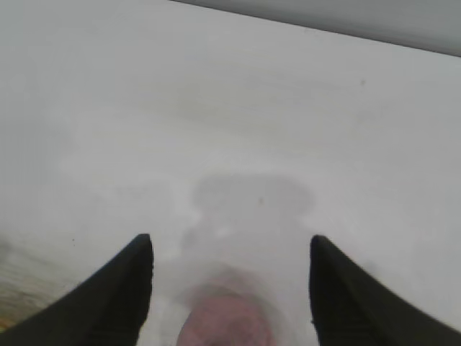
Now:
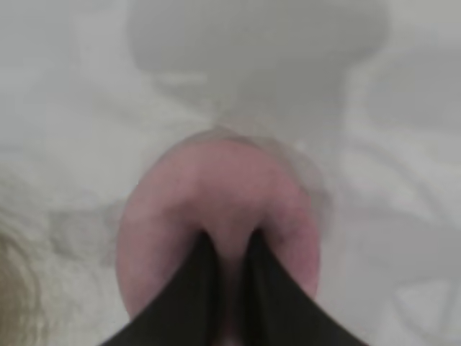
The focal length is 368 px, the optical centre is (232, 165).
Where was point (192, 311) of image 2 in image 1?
on the gripper
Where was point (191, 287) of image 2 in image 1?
on the gripper
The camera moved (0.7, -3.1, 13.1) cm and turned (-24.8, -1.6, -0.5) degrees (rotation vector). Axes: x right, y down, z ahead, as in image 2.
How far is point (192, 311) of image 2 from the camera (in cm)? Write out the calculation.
In image 1: it moves with the camera, so can't triangulate
Depth by eye: about 7.8 cm
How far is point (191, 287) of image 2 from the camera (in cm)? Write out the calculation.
In image 1: it moves with the camera, so can't triangulate
Depth by eye: about 8.7 cm
